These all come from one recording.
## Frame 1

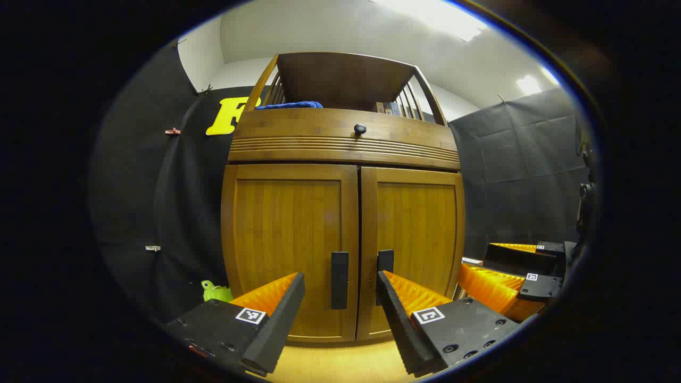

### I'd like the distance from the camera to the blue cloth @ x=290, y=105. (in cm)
Roughly 38.6 centimetres.

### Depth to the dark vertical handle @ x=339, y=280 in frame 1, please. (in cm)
The dark vertical handle @ x=339, y=280 in frame 1 sits about 28.4 centimetres away.

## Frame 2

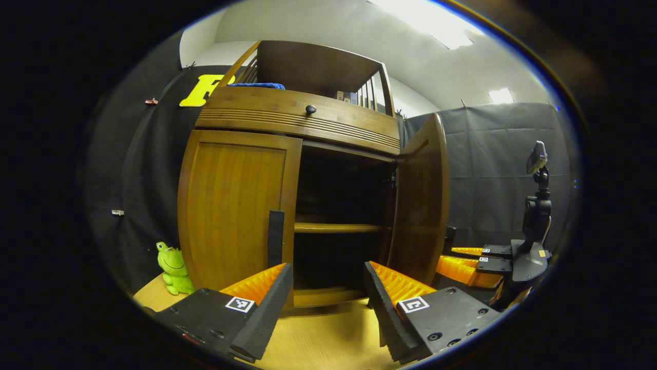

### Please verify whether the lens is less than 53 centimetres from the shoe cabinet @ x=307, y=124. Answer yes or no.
yes

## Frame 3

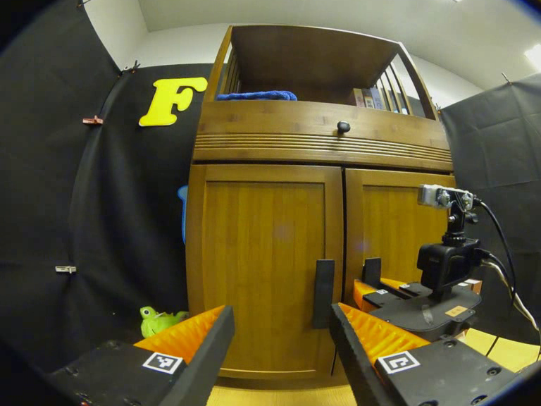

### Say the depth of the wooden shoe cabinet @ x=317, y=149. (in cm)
It's about 39.8 centimetres away.

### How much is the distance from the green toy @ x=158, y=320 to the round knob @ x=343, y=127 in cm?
About 64.6 centimetres apart.

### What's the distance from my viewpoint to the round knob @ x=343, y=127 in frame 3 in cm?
It's about 38.7 centimetres away.

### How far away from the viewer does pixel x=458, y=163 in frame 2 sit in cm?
Its depth is about 86.3 centimetres.

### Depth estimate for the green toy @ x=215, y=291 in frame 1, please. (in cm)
33.3 centimetres or so.

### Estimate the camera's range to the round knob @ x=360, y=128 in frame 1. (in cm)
The depth is 32.8 centimetres.

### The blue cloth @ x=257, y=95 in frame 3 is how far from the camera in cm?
That's 46.6 centimetres.

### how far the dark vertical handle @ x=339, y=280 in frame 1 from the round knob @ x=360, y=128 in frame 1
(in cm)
Around 34.5 centimetres, point to point.

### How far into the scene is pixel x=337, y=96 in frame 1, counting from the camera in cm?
Roughly 74.2 centimetres from the viewpoint.

